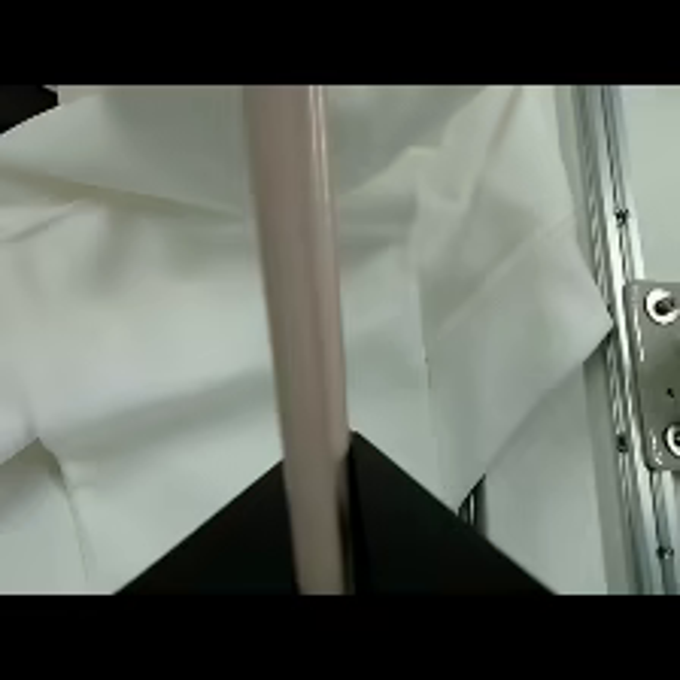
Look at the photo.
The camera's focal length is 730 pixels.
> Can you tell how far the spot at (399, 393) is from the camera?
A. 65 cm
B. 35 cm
B
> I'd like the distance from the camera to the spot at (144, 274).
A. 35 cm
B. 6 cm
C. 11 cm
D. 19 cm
A
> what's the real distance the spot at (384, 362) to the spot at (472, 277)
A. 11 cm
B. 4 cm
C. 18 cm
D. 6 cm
D
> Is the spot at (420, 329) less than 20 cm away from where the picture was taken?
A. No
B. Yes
A
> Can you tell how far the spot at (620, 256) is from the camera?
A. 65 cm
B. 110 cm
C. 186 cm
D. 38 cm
D
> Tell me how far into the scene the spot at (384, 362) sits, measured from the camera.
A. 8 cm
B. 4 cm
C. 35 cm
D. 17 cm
C
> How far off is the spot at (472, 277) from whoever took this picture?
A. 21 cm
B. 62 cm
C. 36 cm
C
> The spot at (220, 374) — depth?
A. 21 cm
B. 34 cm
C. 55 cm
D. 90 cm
B
